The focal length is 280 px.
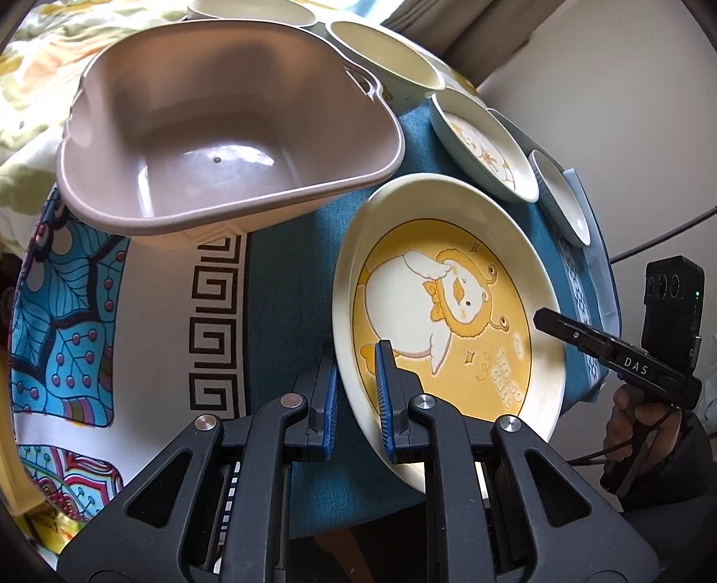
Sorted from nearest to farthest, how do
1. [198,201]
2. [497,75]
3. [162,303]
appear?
[162,303]
[198,201]
[497,75]

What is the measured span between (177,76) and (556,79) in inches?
52.02

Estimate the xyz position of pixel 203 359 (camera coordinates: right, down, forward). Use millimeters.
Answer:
(-69, 31, 110)

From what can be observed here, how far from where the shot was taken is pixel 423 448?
0.067 metres

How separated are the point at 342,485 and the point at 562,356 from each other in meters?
0.178

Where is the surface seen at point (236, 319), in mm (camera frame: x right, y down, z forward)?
(-57, 13, 123)

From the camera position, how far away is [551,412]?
0.482 feet

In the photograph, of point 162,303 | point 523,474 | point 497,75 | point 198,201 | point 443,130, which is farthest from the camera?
point 497,75

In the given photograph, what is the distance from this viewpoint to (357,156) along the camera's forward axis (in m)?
0.142

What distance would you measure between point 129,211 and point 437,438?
0.524ft

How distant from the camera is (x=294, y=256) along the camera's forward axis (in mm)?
147

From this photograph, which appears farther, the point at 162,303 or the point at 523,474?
the point at 162,303

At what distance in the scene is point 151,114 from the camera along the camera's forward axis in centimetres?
11.2

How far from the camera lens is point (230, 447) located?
2.55 inches

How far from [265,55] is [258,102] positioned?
0.037 m

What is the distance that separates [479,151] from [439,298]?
0.803 feet

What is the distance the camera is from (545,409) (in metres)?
0.153

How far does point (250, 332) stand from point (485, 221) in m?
0.181

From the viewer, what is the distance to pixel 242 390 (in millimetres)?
114

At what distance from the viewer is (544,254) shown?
0.302m

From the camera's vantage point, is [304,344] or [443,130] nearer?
[304,344]

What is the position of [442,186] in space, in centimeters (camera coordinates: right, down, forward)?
(5.5, -6.8, 17.0)
